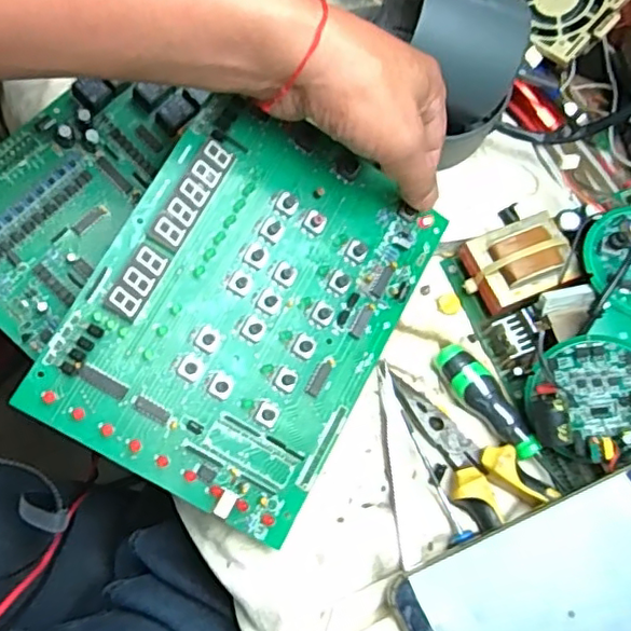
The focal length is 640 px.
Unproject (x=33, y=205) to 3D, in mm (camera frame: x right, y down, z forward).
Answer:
(-165, -65, 366)

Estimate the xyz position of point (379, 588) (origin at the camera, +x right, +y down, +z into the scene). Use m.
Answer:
(0.034, 0.147, 0.345)

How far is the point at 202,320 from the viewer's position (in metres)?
0.34

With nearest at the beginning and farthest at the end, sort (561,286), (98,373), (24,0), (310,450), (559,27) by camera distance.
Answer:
(24,0) → (98,373) → (310,450) → (561,286) → (559,27)

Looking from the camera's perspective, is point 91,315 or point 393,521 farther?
point 393,521

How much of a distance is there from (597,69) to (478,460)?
30.5 cm

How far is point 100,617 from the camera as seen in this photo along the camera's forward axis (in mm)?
422

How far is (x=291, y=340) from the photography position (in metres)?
0.35

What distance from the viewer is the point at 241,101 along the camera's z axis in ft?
1.17

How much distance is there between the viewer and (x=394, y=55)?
1.033 feet

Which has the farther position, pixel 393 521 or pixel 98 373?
pixel 393 521

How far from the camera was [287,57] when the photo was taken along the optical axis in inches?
11.38

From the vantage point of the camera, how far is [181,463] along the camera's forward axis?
1.080 ft

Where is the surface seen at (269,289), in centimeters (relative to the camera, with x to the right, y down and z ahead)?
(-2.6, -1.4, 35.4)

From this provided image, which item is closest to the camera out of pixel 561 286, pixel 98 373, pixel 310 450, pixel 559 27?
pixel 98 373

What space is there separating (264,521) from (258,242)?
152 mm

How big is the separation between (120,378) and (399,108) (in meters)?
0.19

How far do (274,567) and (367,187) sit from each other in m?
0.22

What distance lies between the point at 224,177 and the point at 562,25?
0.25 metres

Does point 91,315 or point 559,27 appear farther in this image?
point 559,27

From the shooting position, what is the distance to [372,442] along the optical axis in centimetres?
37.8

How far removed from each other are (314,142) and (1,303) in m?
0.20

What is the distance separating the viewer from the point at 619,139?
481 mm
